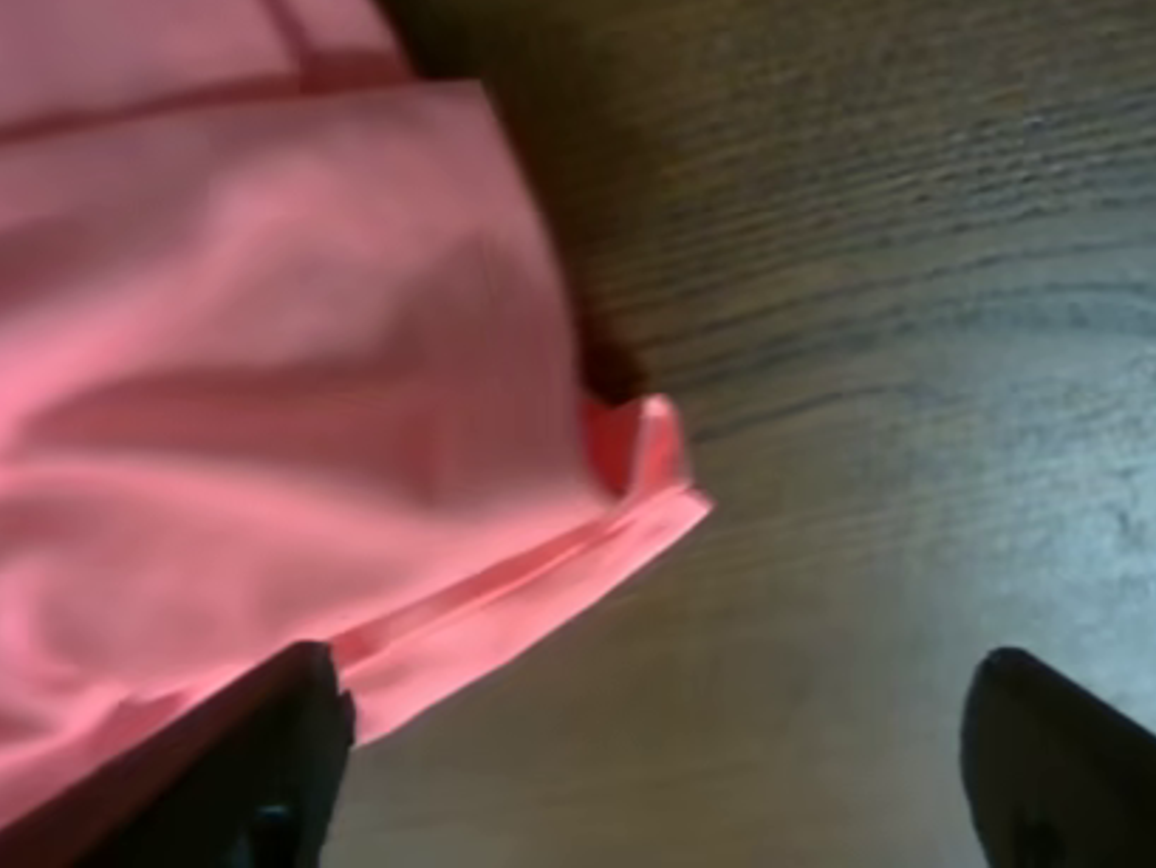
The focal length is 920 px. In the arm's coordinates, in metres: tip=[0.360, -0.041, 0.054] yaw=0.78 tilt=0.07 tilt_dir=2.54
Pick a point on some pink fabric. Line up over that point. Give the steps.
Pink fabric: pixel (182, 428)
Spot straight below the gripper: (659, 459)
Error right in the picture ≈ -0.076 m
Error up in the picture ≈ 0.005 m
Picture right, in the arm's axes = (cos(yaw), sin(yaw)) = (cos(0.78), sin(0.78)) = (0.711, 0.703)
Picture up, in the arm's axes = (-sin(yaw), cos(yaw)) = (-0.703, 0.711)
Move = error right × picture right + error up × picture up = -0.076 × (0.711, 0.703) + 0.005 × (-0.703, 0.711) = (-0.058, -0.050) m
Goal = tip + move = (0.360, -0.041) + (-0.058, -0.050) = (0.302, -0.091) m
Distance to move = √((-0.058)² + (-0.050)²) = 0.077 m
Lined up already (within 0.02 m)? 0.077 ≥ 0.02, so no
